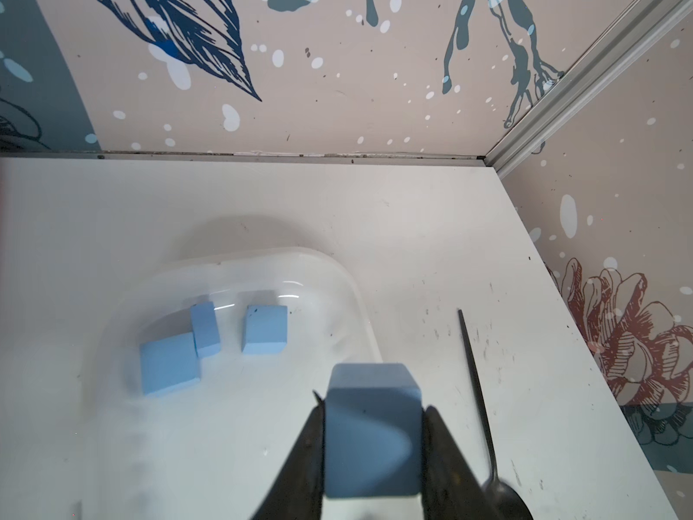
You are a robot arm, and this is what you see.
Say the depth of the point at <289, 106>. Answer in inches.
Close to 12.7 in.
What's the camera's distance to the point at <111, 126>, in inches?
I'd say 11.2 in.
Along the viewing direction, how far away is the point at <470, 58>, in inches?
13.2 in from the camera.
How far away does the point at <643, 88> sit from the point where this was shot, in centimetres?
It's about 34.2 cm away.
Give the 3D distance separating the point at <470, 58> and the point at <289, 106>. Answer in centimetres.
Straight line: 22.4 cm.
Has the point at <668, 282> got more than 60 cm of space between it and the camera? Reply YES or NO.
NO
